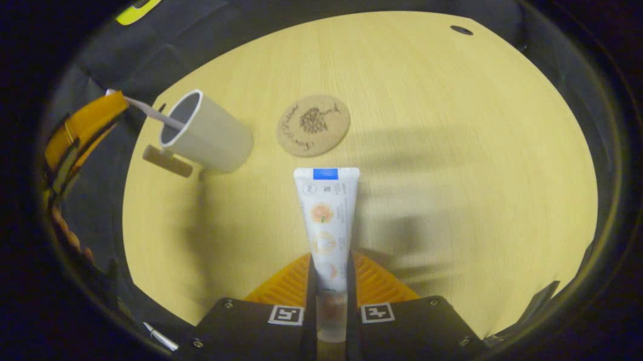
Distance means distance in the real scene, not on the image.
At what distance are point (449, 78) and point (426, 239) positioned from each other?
8.83 inches

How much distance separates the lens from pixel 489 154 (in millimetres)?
143

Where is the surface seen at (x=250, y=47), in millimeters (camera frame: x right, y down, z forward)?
(-164, -351, 343)

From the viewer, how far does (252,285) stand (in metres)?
0.16

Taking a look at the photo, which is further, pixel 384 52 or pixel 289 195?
pixel 384 52

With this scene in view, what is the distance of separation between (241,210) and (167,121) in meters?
0.13

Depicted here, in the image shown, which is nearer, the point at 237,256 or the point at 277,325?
the point at 277,325

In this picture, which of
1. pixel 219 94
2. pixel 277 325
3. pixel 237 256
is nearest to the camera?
pixel 277 325

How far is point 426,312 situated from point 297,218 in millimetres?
135

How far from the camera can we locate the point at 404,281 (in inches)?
5.16

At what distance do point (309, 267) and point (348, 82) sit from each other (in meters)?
0.23

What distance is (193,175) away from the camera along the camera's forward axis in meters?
0.23

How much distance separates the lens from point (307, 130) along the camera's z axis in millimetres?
195

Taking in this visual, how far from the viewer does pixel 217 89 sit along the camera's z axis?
296 mm

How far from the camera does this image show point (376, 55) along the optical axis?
22.5 cm

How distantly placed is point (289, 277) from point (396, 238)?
0.294 feet

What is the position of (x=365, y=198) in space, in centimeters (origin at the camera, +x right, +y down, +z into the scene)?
(3.7, 1.6, 16.3)

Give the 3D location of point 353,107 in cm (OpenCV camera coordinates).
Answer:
(3.4, -8.9, 19.8)

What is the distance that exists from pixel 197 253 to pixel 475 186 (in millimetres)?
308

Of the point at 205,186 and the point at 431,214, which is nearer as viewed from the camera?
the point at 431,214

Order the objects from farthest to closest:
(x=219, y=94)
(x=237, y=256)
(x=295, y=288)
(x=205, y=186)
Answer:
(x=219, y=94), (x=205, y=186), (x=237, y=256), (x=295, y=288)

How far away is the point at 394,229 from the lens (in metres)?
0.15

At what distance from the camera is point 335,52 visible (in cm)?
24.8
